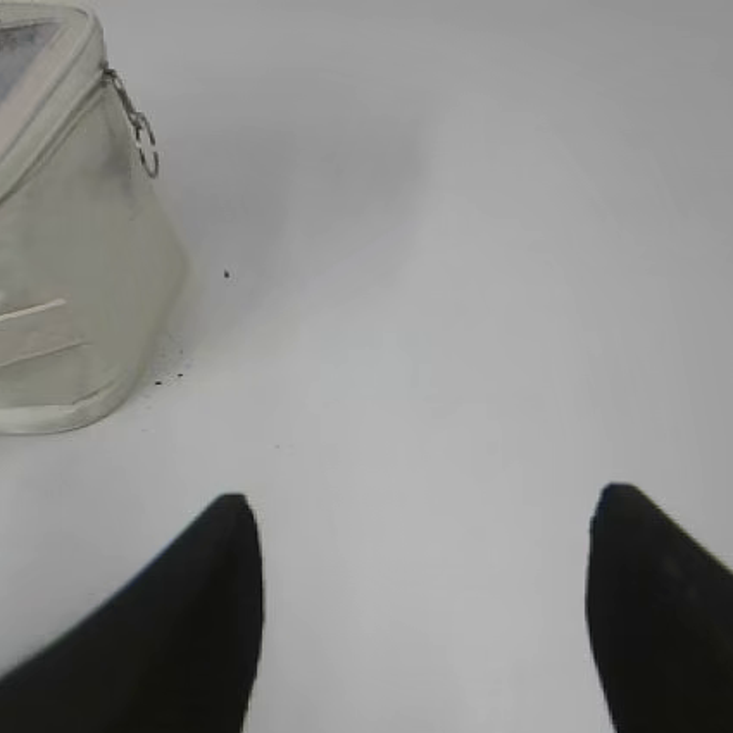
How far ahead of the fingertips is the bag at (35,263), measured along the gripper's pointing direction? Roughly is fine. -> 8 inches in the pointing direction.
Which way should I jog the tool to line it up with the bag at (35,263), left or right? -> Confirmed: left.
